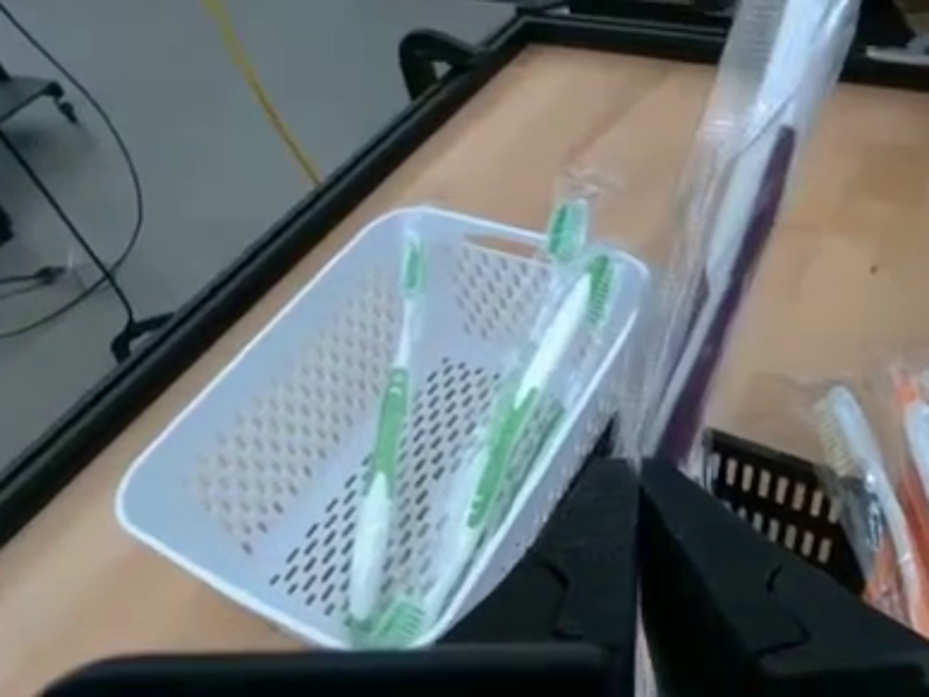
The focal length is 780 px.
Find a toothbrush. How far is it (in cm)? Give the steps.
Position in the image: (372, 525)
Endpoints: (358, 623), (417, 237)
Span in the image = √((417 − 358)² + (623 − 237)²) = 390 px
True span ≈ 17.3 cm
Distance from the camera = focal length × true span / span in the image = 780 × 17.3 / 390 = 34.6 cm
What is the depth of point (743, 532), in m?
0.081
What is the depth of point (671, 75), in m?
0.592
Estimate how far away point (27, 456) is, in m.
0.390
